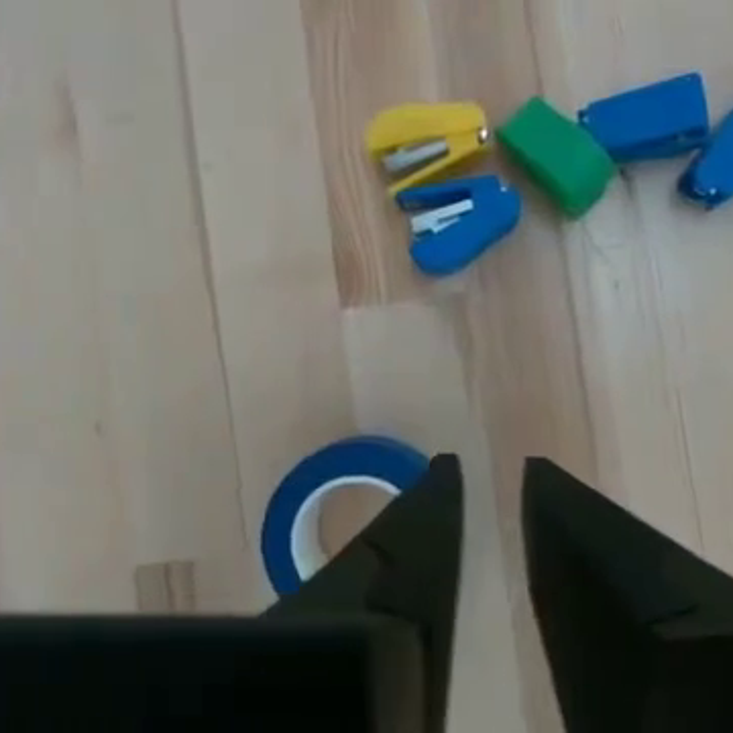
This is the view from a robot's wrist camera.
Q1. With the gripper fingers opening to 5 cm, is the yellow stapler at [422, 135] too wide to fit between them?
a) No b) Yes
A1. a

Q2. Which way does the yellow stapler have to go in the picture to reach the blue tape roll? Up or down?
a) up b) down
A2. b

